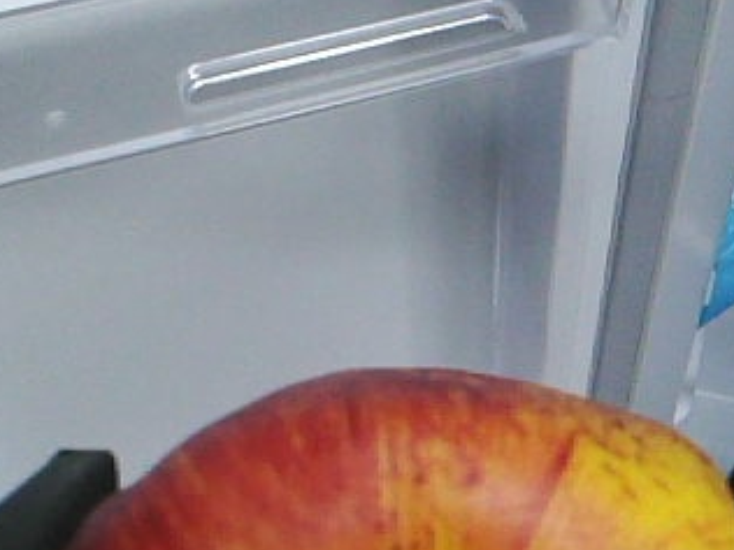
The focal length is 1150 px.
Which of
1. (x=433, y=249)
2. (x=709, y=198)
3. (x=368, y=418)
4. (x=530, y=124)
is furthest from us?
(x=709, y=198)

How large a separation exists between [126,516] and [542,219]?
324 millimetres

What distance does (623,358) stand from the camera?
1.805 feet

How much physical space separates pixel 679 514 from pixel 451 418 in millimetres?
21

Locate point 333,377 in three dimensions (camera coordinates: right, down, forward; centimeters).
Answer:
(-0.3, 1.0, 10.7)

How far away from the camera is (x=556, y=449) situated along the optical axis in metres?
0.097

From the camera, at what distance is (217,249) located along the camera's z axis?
0.412m

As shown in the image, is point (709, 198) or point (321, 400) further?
point (709, 198)

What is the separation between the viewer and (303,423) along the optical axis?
9.9cm

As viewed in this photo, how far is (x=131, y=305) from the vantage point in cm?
42.1

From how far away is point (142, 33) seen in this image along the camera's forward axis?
0.905ft

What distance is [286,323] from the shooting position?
1.498 feet

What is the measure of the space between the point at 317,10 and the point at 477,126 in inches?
5.14

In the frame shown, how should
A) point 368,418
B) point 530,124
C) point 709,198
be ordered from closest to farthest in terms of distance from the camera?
point 368,418
point 530,124
point 709,198

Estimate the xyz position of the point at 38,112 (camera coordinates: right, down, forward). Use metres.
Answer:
(-0.074, -0.037, 0.263)

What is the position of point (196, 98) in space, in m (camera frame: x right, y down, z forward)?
(-0.039, -0.041, 0.264)

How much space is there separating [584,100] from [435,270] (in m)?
0.120

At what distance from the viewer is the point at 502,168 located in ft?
1.362

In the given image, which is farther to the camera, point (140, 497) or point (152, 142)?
point (152, 142)

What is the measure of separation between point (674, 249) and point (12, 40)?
367mm

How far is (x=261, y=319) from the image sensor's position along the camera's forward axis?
1.473 ft
